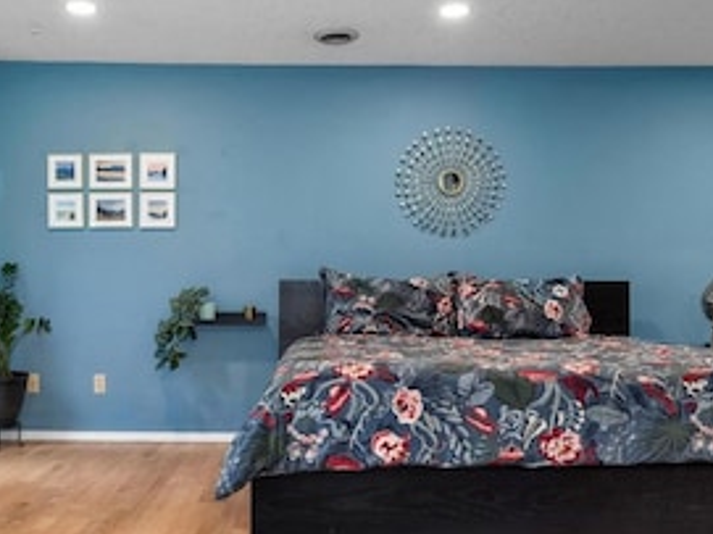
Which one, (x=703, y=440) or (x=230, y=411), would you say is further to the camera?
(x=230, y=411)

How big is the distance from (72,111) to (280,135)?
4.04 feet

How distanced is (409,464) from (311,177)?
304 cm

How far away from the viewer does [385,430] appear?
8.26 feet

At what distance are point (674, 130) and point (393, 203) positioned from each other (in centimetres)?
179

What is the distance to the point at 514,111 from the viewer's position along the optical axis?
5279mm

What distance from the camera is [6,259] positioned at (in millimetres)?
5372

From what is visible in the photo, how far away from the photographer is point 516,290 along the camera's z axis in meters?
4.45

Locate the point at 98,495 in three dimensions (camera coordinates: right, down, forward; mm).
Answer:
(-1114, 1004, 3793)

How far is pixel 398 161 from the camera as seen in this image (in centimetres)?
529

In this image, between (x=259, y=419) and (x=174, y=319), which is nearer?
(x=259, y=419)

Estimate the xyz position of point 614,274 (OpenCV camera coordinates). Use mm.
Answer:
(1591, 51, 5203)

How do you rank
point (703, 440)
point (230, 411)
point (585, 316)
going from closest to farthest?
point (703, 440) < point (585, 316) < point (230, 411)

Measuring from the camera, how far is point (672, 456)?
2.47m

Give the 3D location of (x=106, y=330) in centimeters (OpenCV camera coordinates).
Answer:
(-148, 39, 532)

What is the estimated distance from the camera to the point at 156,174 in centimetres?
536

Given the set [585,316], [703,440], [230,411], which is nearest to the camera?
[703,440]

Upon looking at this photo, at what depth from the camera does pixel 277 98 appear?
5.36m

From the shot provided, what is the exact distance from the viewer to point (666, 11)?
14.0 ft

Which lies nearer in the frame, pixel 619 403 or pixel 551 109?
pixel 619 403

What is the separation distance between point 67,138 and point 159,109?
1.87ft

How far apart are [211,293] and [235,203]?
1.83 ft

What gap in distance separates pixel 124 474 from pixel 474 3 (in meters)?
2.83
